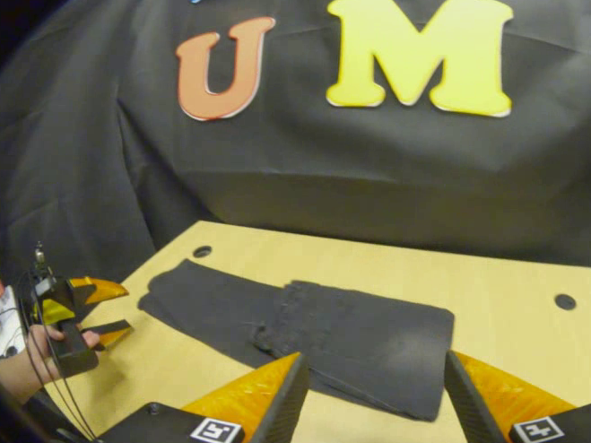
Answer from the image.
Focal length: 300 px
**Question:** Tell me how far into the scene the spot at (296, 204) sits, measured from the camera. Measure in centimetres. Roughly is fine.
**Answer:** 69

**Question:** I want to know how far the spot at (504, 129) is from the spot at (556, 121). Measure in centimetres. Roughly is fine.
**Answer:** 12

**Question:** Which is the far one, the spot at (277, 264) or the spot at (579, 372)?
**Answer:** spot at (277, 264)

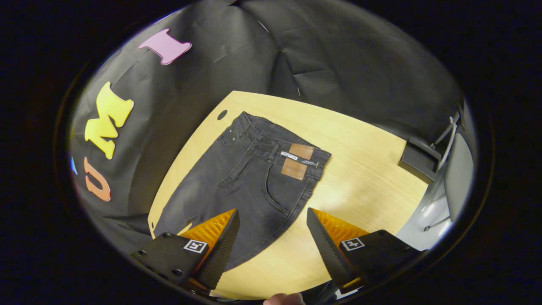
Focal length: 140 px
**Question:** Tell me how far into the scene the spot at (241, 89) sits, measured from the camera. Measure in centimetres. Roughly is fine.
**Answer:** 60

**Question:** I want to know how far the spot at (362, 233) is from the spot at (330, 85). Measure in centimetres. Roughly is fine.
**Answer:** 81

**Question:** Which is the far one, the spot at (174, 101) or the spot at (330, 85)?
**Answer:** spot at (330, 85)

